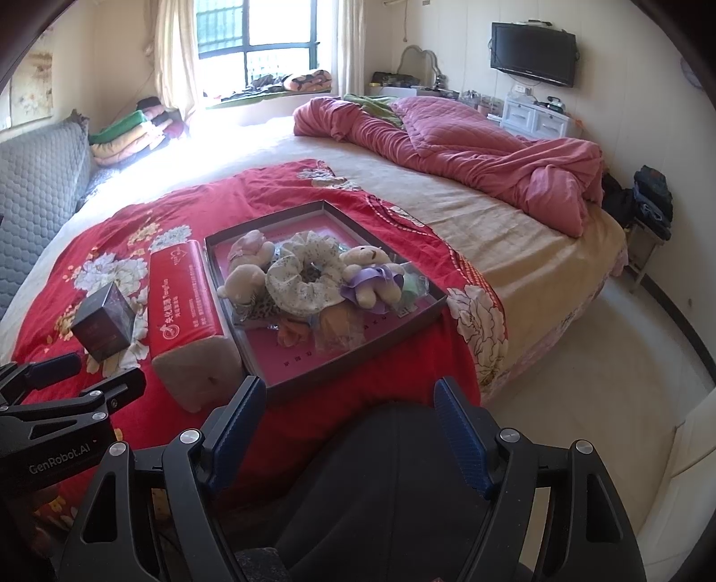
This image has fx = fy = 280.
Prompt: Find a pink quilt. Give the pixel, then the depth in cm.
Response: (470, 148), 66.0 centimeters

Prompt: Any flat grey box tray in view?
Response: Yes

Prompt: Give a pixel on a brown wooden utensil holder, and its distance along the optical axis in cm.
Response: Can't see any brown wooden utensil holder

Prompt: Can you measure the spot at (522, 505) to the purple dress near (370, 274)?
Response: 23.5 centimeters

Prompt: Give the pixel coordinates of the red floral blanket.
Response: (403, 358)

